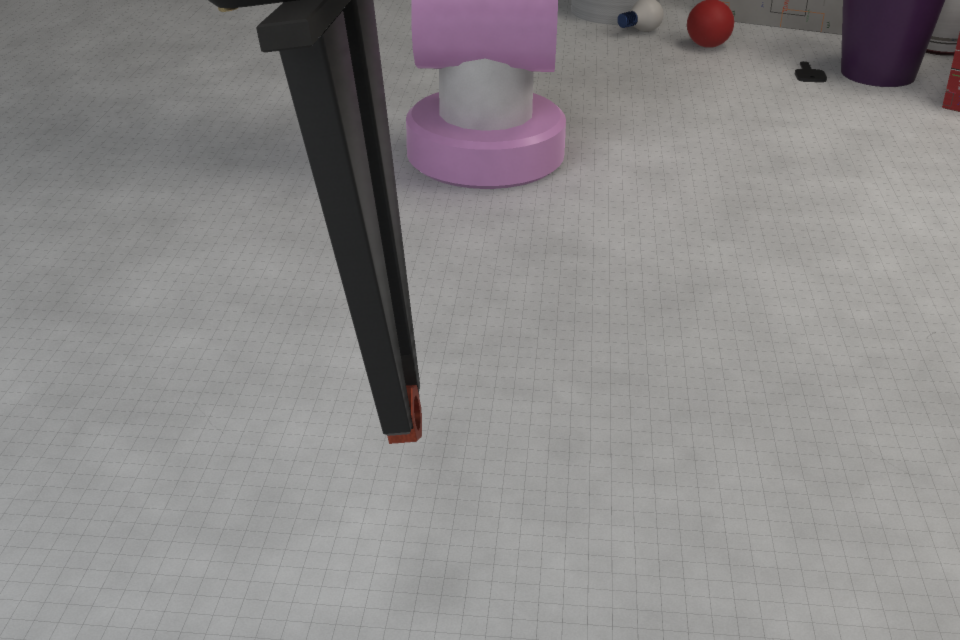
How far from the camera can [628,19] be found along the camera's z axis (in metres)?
1.070

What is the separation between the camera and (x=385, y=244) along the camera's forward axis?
1.081 feet

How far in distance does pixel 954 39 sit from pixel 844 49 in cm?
12.6

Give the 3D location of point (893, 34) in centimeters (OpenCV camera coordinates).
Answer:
(34.0, -23.5, 94.4)

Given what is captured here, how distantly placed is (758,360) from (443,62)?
1.003ft

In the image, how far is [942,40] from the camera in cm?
103.5

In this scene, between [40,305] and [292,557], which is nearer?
[292,557]

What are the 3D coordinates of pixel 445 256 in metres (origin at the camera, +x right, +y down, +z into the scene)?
(-0.021, -0.039, 0.712)

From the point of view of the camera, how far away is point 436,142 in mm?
785

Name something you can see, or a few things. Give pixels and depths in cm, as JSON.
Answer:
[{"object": "key", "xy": [809, 73], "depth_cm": 99.3}, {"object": "bulb", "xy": [642, 16], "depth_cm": 107.5}]

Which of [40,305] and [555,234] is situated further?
[555,234]

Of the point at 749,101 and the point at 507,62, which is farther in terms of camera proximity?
the point at 749,101

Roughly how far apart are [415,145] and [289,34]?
1.852 ft

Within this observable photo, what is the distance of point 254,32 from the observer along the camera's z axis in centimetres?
108.4

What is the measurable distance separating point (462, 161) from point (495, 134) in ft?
0.099

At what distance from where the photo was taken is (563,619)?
45.6 centimetres

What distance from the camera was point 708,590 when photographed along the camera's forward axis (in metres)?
0.471

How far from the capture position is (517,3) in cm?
73.9
